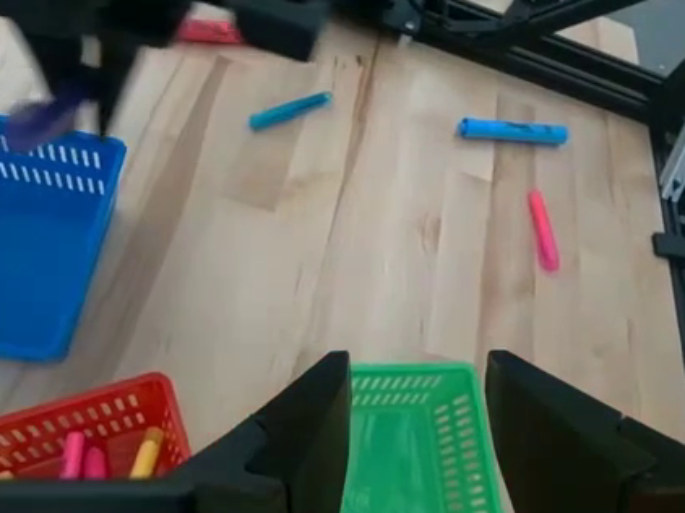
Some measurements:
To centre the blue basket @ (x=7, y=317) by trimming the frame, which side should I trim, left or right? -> Right
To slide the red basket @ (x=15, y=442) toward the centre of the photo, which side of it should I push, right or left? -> Left
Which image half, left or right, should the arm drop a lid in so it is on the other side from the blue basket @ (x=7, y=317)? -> Right
